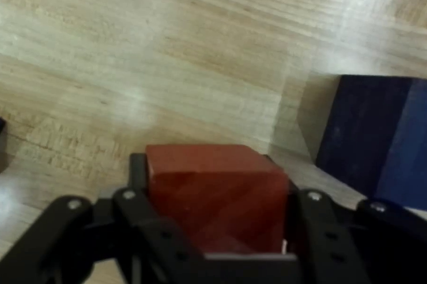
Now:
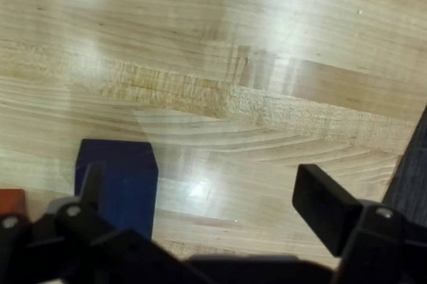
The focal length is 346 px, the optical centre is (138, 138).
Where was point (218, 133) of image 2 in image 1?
out of view
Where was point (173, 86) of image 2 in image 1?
out of view
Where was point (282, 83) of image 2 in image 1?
out of view
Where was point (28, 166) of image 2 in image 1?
[256, 105]
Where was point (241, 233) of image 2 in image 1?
out of view
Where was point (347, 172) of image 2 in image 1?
out of view
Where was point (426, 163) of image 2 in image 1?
out of view
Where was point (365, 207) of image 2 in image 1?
on the gripper
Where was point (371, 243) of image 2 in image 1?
on the gripper
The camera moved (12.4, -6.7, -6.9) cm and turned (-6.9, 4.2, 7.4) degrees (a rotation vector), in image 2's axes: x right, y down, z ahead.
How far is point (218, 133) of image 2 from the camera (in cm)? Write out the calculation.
Same point in image 1: out of view, so can't triangulate
Depth by eye ≈ 25.1 cm
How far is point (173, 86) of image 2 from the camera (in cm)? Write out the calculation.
Same point in image 1: out of view, so can't triangulate
Depth by eye ≈ 23.9 cm
